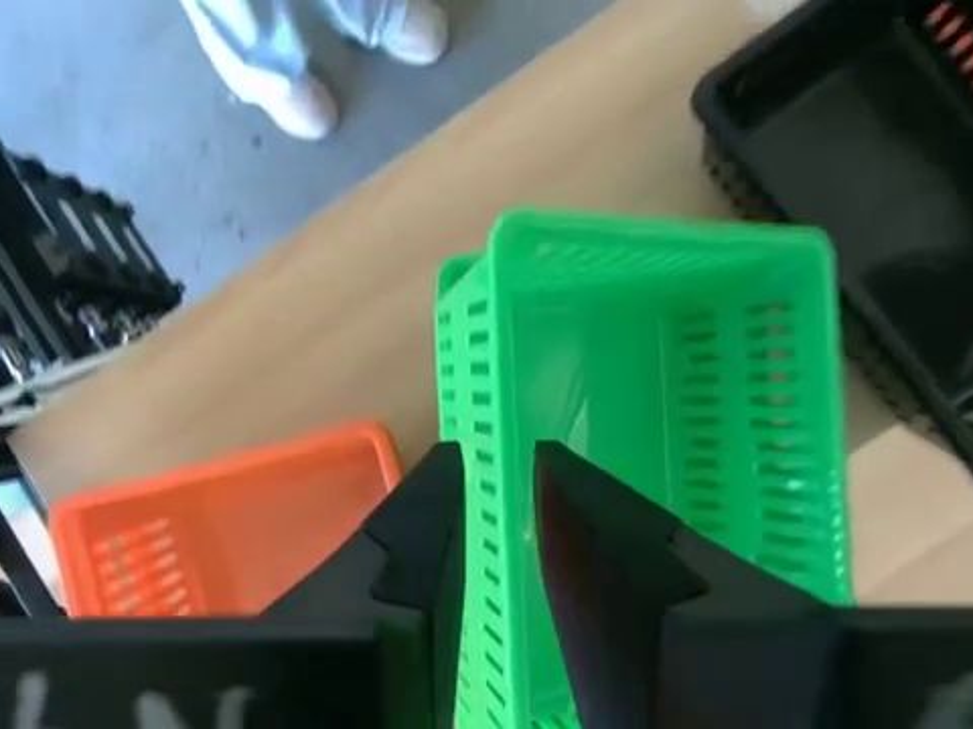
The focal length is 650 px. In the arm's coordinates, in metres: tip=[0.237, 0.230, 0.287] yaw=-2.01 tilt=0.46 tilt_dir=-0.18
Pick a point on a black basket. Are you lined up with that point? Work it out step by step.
Black basket: at (890, 112)
Where the gripper would land: (509, 440)
Gap right in the image ≈ 0.145 m
Gap up in the image ≈ 0.127 m
Image right, in the arm's axes = (cos(yaw), sin(yaw)) = (cos(-2.01), sin(-2.01)) = (-0.425, -0.905)
Image up, in the arm's axes = (-sin(yaw), cos(yaw)) = (0.905, -0.425)
Move = gap right × image right + gap up × image up = 0.145 × (-0.425, -0.905) + 0.127 × (0.905, -0.425) = (0.053, -0.185) m
Target = tip + move = (0.237, 0.230) + (0.053, -0.185) = (0.290, 0.045) m
Length of the move = √(0.053² + (-0.185)²) = 0.192 m
Lined up (within 0.02 m)? 0.192 ≥ 0.02, so no
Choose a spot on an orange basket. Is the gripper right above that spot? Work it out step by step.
Orange basket: at (197, 539)
Where the gripper would land: (509, 440)
Gap right in the image ≈ -0.125 m
Gap up in the image ≈ -0.041 m
Image right, in the arm's axes = (cos(yaw), sin(yaw)) = (cos(-2.01), sin(-2.01)) = (-0.425, -0.905)
Image up, in the arm's axes = (-sin(yaw), cos(yaw)) = (0.905, -0.425)
Move = gap right × image right + gap up × image up = -0.125 × (-0.425, -0.905) + (-0.041) × (0.905, -0.425) = (0.016, 0.131) m
Target = tip + move = (0.237, 0.230) + (0.016, 0.131) = (0.253, 0.361) m
Length of the move = √(0.016² + 0.131²) = 0.132 m
Lined up (within 0.02 m)? 0.132 ≥ 0.02, so no
